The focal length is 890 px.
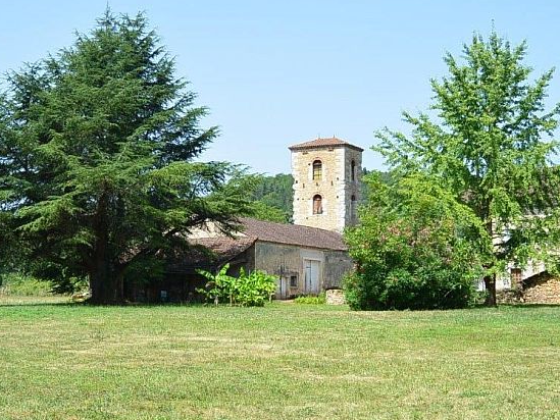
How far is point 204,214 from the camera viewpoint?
135ft

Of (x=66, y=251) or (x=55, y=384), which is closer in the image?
(x=55, y=384)

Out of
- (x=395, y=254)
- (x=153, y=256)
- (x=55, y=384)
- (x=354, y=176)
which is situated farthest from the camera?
(x=354, y=176)

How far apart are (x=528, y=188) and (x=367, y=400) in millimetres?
26669

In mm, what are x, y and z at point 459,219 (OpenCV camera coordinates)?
(7009, 379, 34414)

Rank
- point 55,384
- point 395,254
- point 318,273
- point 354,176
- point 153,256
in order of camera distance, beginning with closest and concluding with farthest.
point 55,384, point 395,254, point 153,256, point 318,273, point 354,176

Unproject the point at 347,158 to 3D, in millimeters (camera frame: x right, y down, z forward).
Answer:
(5074, -3881, 66678)

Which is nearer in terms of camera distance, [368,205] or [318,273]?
[368,205]

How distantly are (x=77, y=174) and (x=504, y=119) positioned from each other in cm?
1750

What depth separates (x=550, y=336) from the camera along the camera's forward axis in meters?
19.0

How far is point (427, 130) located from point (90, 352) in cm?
2273

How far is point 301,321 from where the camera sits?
25.7 meters

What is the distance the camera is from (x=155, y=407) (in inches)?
403

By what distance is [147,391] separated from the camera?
37.3 feet

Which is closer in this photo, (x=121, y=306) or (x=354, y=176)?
(x=121, y=306)

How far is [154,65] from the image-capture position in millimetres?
43498

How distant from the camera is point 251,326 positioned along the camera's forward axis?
76.9 feet

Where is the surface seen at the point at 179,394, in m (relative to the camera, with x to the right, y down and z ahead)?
(-1.26, 2.30, 11.14)

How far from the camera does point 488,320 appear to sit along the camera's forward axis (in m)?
24.7

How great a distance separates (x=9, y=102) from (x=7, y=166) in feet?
9.33

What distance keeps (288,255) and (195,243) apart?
8.74 metres

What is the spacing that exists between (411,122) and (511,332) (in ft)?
59.0

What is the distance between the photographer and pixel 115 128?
4029cm
